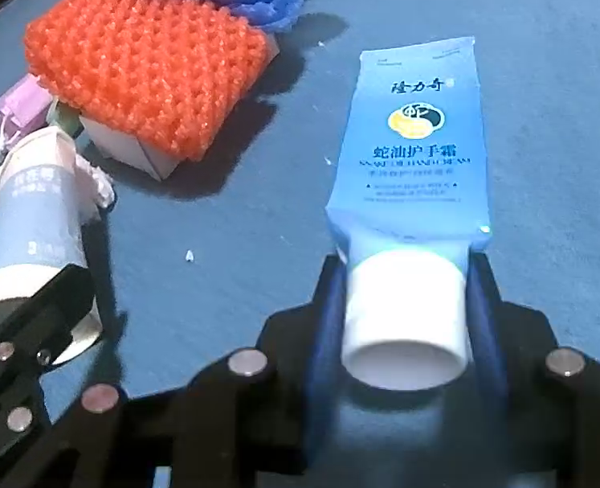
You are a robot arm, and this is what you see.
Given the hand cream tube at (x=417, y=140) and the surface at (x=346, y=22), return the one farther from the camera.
The surface at (x=346, y=22).

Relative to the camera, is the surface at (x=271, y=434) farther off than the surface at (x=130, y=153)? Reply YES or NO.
NO.

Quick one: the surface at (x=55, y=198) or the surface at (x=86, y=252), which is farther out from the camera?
The surface at (x=86, y=252).

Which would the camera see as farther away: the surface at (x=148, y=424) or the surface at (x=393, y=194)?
The surface at (x=393, y=194).

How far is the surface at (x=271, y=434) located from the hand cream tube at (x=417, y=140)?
About 4 inches.

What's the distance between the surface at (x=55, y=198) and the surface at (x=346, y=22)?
About 8 inches.

